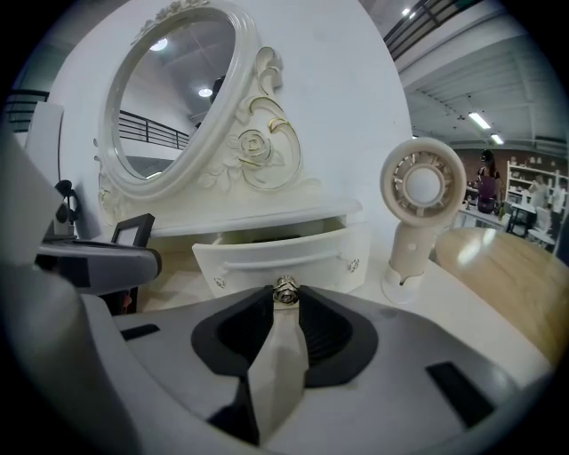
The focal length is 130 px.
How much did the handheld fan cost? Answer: Can't tell from the photo
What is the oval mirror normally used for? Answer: Checking one's appearance
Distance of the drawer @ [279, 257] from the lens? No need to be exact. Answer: 11 cm.
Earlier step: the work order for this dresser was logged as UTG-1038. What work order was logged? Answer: UTG-1038
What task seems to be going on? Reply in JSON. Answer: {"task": "opening or closing a vanity drawer"}
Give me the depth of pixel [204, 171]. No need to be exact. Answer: 23 cm.
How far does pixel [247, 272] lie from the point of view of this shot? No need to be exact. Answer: 12 cm.
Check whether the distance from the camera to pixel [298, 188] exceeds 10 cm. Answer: Yes.
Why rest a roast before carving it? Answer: Resting lets the juices settle back into the meat, so less is lost when it is cut.
